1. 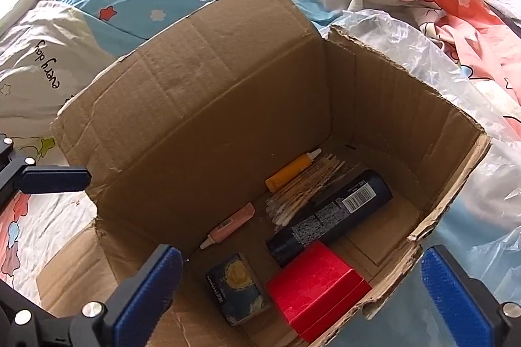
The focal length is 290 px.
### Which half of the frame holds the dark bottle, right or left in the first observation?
right

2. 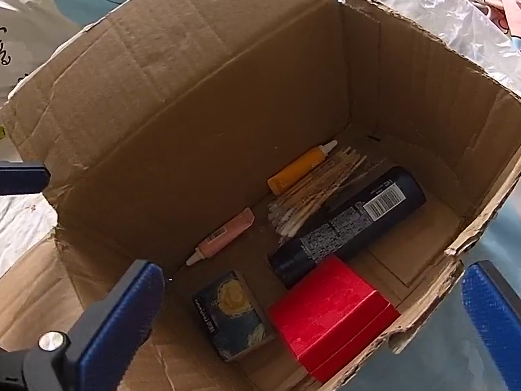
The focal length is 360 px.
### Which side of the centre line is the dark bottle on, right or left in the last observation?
right

